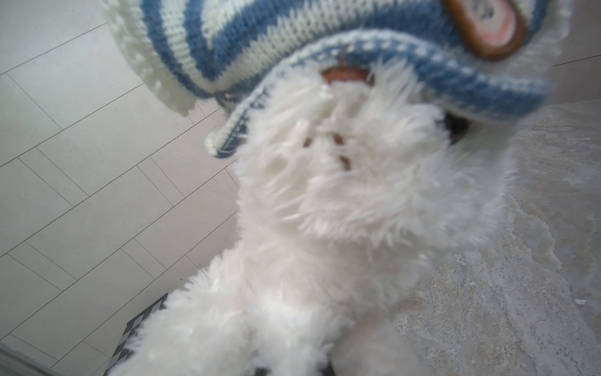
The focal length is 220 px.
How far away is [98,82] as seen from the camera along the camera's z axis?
0.501 meters

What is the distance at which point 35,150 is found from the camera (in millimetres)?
462

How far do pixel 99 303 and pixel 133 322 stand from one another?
4.13 inches

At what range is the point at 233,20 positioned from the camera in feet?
0.206

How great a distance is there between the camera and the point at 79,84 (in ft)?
1.595

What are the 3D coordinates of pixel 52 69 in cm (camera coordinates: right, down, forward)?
(-53.1, -23.8, 46.6)

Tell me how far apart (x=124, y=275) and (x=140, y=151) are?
0.310 m

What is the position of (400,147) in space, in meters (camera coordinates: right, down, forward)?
(0.024, -0.009, 0.055)

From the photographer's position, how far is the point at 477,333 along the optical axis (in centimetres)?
23.0

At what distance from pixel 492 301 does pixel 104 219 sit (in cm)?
76.4

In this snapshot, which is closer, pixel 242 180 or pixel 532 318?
pixel 242 180

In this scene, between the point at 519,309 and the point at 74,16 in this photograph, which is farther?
the point at 74,16

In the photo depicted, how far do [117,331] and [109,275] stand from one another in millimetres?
156

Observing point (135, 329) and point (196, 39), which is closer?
point (196, 39)

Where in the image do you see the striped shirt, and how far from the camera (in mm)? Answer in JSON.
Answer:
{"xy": [296, 34], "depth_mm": 59}

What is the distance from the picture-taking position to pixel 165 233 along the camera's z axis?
594 mm

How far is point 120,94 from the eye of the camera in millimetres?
521

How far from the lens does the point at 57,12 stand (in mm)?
463

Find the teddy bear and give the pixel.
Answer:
(347, 196)
